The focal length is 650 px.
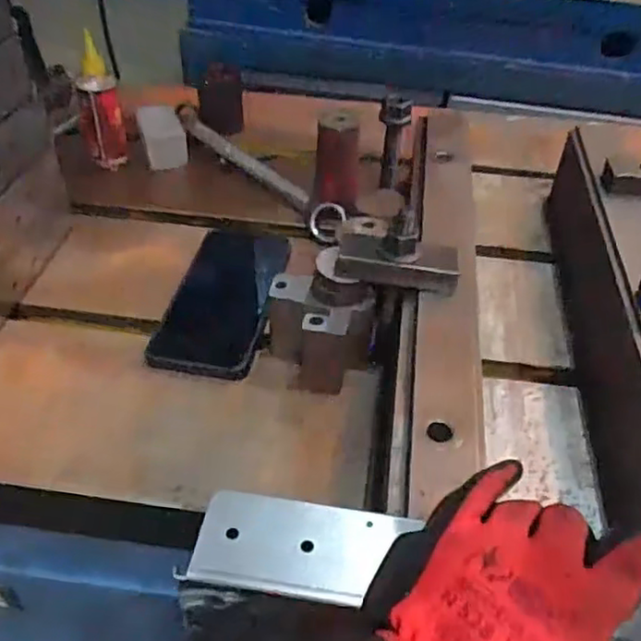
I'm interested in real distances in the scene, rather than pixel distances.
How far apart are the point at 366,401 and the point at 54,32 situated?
67.6 cm

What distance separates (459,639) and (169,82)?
3.160ft

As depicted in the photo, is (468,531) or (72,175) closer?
(468,531)

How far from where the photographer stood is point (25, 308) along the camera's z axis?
0.53 metres

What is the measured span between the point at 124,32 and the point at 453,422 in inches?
31.99

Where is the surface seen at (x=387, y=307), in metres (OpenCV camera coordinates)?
(0.047, -0.009, 0.454)

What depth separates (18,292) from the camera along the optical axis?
0.53 m

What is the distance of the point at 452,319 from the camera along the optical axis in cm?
41.7

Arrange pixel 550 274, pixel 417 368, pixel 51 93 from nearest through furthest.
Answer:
pixel 417 368
pixel 550 274
pixel 51 93

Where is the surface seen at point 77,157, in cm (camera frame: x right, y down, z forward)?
(-25.1, -16.8, 66.8)

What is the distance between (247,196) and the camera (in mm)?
714

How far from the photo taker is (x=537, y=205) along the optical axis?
0.66 m

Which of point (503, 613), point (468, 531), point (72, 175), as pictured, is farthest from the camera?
point (72, 175)

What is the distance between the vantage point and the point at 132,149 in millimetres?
719

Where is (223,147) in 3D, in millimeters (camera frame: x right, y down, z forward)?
(-102, -183, 684)

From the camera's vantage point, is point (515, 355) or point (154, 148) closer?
point (515, 355)

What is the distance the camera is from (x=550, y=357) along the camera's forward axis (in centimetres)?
50.4

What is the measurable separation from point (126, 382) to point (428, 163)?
0.31 m

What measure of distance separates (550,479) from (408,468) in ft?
0.44

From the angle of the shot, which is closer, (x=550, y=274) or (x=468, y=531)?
(x=468, y=531)

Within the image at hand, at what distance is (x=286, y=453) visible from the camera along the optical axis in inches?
17.27

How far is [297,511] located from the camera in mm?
312

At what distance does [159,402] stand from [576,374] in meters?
0.31
